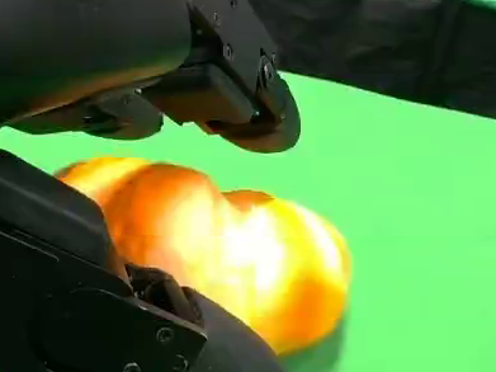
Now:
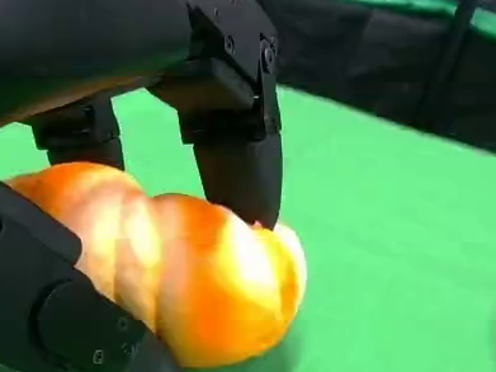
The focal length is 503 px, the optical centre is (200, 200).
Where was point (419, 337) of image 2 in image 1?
[454, 294]
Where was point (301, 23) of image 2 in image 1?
[295, 9]
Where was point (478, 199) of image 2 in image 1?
[492, 165]
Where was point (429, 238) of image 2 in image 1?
[449, 203]
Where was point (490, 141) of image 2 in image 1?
[493, 111]
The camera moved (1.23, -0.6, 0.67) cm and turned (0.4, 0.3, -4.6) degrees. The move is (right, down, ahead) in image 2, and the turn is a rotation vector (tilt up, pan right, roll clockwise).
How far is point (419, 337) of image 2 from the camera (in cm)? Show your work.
Same point in image 1: (454, 294)
Lens distortion: small
Corrected for the turn = (454, 294) rotated by (-0.4, -0.3, 4.6) degrees = (443, 317)
Disparity in x = 443 - 419 = 24 px
Pixels from centre = 443 - 200 = 243 px
Depth = (focal length * move right - pixels from centre * move ahead) / disparity = (503 * 1.23 - 243 * 0.67) / 24 = (618.69 - 162.81) / 24 = 455.88 / 24 = 19.0 cm
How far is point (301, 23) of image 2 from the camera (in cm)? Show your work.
Same point in image 1: (295, 9)
Lens distortion: small
Corrected for the turn = (295, 9) rotated by (-0.4, -0.3, 4.6) degrees = (307, 21)
Disparity in x = 307 - 301 = 6 px, too small to triangulate
Depth ≈ 85.4 cm
